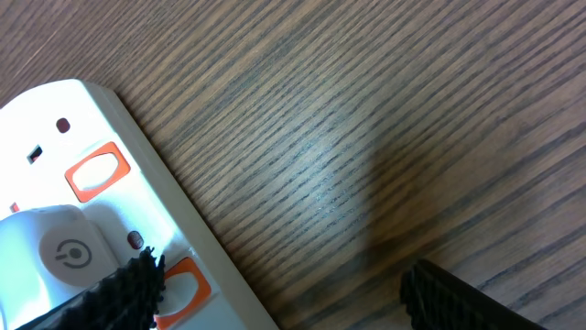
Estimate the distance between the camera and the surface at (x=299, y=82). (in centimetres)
12.0 cm
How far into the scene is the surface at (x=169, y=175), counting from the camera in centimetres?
12.6 cm
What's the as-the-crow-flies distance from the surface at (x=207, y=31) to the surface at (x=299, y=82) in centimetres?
5.0 cm
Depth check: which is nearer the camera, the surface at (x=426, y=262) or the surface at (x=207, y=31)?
The surface at (x=426, y=262)
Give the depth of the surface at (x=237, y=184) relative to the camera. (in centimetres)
12.5 cm
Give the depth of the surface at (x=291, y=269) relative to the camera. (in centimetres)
11.8 cm
